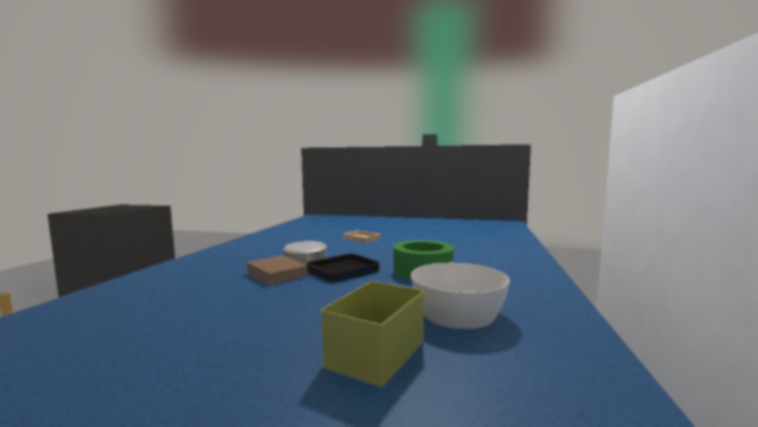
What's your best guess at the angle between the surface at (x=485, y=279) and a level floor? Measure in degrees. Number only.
76

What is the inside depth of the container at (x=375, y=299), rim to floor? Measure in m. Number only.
0.06

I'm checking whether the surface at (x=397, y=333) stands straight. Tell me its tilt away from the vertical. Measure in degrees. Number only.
0

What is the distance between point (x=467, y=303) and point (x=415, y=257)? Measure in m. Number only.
0.20

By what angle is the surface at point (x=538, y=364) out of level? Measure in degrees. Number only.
0

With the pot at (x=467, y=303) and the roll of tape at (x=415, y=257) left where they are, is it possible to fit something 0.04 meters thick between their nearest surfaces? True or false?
true

